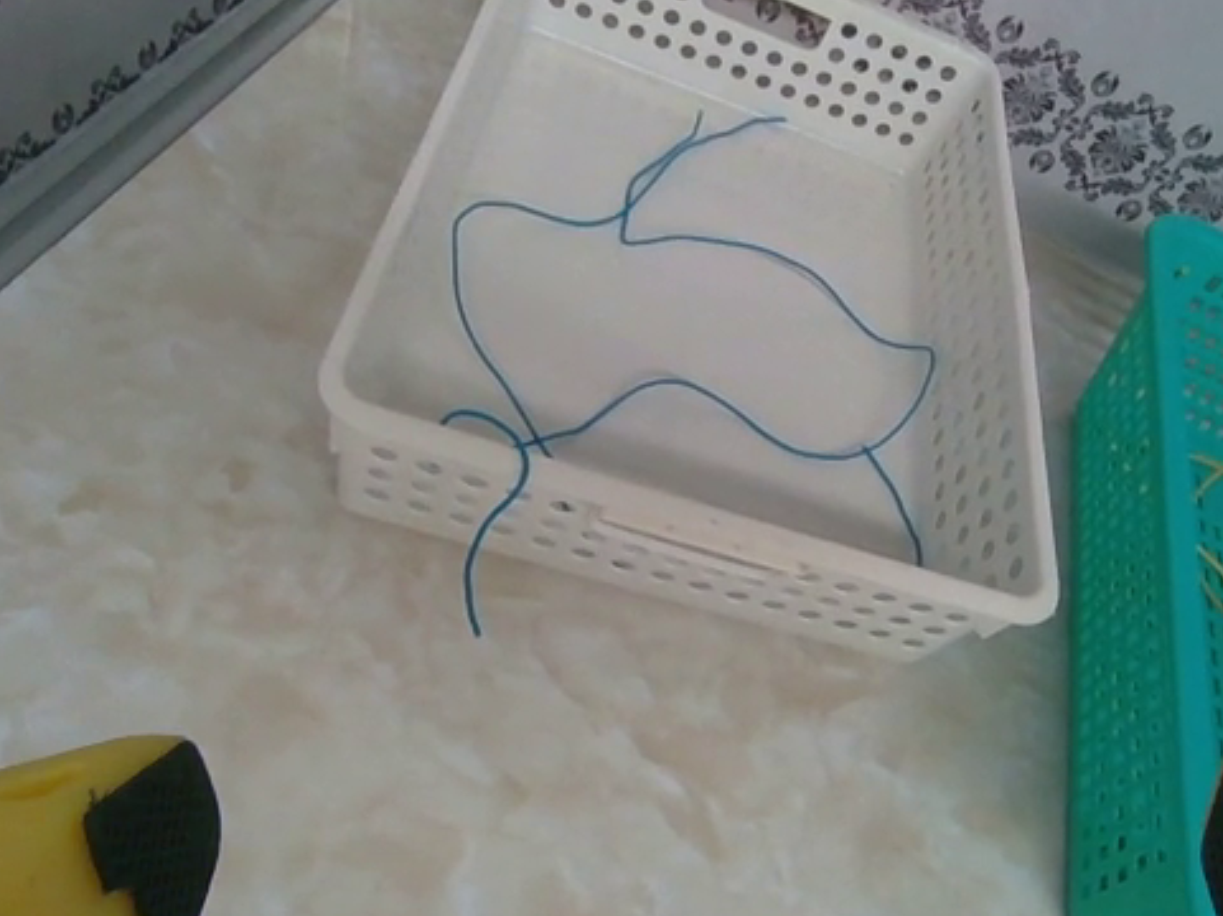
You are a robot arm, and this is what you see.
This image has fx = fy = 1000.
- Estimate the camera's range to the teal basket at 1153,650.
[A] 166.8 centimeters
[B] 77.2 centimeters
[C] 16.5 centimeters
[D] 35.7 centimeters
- [D] 35.7 centimeters
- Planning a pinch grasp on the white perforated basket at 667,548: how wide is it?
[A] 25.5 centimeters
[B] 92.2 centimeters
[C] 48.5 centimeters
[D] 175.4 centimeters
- [A] 25.5 centimeters
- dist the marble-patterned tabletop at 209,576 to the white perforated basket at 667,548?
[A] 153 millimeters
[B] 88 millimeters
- [A] 153 millimeters
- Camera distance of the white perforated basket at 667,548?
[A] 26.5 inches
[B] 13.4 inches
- [B] 13.4 inches
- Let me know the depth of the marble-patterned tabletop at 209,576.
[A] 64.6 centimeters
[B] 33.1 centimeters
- [B] 33.1 centimeters
